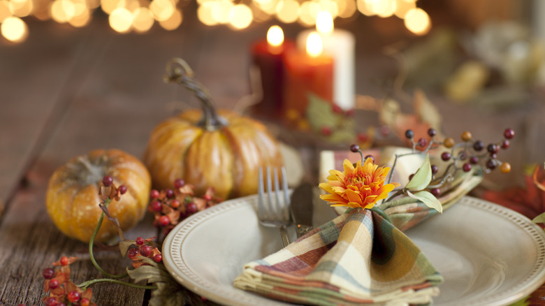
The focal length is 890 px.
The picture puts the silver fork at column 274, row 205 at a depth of 72 cm.
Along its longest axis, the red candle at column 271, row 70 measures 10 cm.
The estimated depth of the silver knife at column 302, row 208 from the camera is 72 cm.
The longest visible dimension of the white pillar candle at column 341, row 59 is 12 cm.
